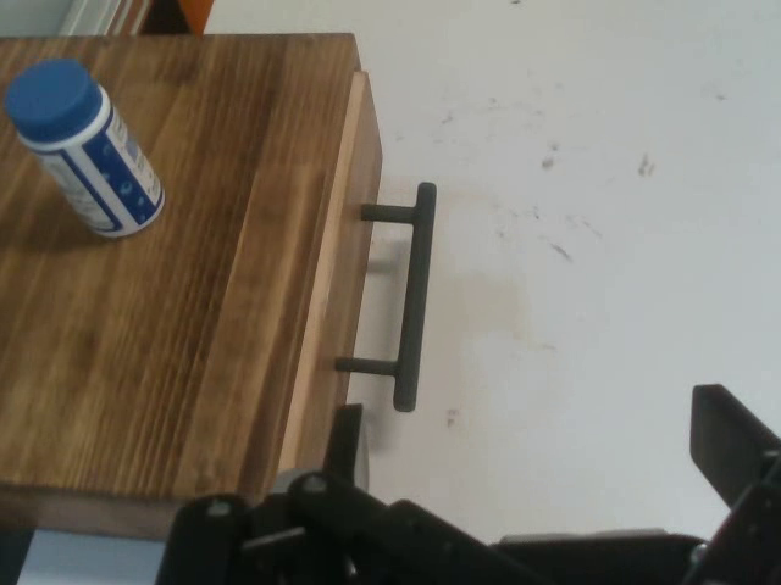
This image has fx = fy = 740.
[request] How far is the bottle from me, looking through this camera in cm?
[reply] about 40.9 cm
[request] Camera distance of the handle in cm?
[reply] about 51.7 cm
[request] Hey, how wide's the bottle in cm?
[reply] about 5.0 cm
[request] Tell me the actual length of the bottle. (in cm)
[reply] about 11.3 cm
